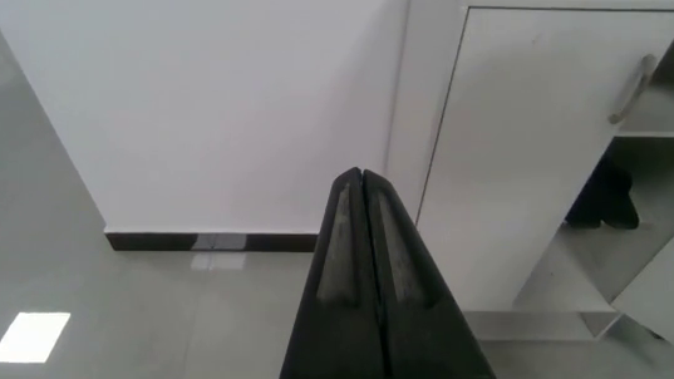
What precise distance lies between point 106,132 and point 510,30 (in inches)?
29.37

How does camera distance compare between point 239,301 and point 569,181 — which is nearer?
point 569,181

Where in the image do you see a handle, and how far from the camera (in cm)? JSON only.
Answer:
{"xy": [631, 89], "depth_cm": 49.7}

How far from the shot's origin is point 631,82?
1.608 feet

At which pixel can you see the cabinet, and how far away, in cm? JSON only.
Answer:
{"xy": [518, 158], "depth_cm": 55.6}

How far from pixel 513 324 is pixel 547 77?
2.178ft

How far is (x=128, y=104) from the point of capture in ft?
2.522

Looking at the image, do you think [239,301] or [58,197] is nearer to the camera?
[239,301]

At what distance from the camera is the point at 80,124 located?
79.3cm

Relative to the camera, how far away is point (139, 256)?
3.422 feet

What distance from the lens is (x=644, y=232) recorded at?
2.573 ft

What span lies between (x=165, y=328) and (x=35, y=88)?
0.551m

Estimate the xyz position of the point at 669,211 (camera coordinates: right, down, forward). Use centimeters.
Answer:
(59.1, 3.9, 73.1)

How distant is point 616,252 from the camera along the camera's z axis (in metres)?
0.857

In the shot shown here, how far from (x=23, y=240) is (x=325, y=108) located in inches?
35.90

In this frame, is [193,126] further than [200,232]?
No

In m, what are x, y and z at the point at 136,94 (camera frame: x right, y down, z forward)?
(-0.375, -0.176, 0.755)

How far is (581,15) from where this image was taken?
42.8 cm

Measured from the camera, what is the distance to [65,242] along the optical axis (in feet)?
3.488
